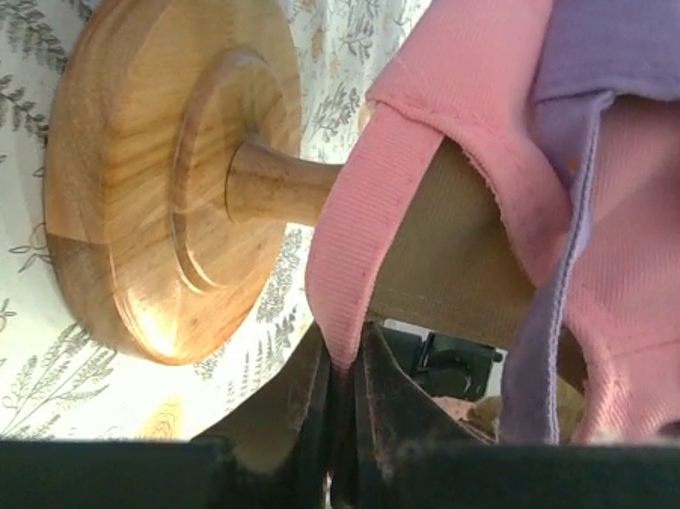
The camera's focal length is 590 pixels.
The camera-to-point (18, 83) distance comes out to 15.4 centimeters.
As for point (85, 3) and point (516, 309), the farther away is point (85, 3).
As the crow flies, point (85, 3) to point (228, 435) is 14.7 centimeters.
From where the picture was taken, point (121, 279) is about 18.0 centimeters away.
